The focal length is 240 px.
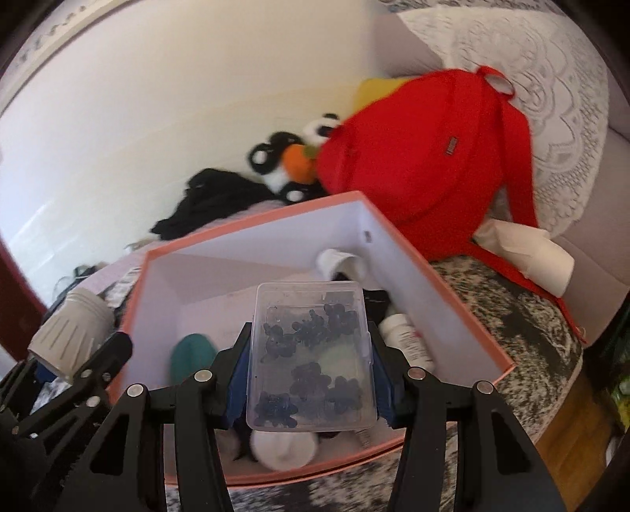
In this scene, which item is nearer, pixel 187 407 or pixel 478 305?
pixel 187 407

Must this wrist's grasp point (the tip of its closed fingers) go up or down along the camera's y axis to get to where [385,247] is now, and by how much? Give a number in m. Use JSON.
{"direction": "up", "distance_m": 0.060}

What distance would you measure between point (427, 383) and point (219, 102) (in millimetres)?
765

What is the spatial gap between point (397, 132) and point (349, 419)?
0.439 m

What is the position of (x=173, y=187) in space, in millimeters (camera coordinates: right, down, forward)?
(-424, -248, 641)

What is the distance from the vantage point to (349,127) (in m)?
0.405

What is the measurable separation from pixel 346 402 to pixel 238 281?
12.98 inches

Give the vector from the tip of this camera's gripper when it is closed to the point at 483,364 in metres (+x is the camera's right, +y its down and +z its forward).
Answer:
(0.145, 0.045, 0.022)

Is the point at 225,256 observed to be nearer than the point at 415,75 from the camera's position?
Yes

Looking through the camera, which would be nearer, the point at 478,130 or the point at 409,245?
the point at 409,245

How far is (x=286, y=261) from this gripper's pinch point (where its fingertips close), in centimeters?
26.8

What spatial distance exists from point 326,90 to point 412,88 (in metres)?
0.367

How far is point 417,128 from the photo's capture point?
0.348 meters

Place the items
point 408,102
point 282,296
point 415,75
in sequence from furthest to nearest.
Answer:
point 415,75, point 408,102, point 282,296

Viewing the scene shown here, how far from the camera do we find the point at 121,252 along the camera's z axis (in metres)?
0.672

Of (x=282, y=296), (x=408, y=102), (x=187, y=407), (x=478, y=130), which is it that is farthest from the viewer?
(x=408, y=102)

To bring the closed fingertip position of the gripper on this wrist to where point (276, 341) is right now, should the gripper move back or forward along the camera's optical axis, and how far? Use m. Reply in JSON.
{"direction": "back", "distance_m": 0.025}

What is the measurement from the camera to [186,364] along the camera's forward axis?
26.0 cm

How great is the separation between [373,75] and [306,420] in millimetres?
932

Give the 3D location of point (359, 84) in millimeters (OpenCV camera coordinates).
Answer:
(172, -615, 636)

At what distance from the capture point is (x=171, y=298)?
0.350 metres

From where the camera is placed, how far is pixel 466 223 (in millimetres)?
367

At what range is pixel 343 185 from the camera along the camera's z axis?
0.411 m

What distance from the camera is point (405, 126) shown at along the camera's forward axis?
1.179ft

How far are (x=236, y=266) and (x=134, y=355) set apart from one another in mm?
209

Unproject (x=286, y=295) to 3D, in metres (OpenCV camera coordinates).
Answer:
(-0.011, 0.014, 0.118)

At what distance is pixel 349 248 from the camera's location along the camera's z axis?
1.318 ft
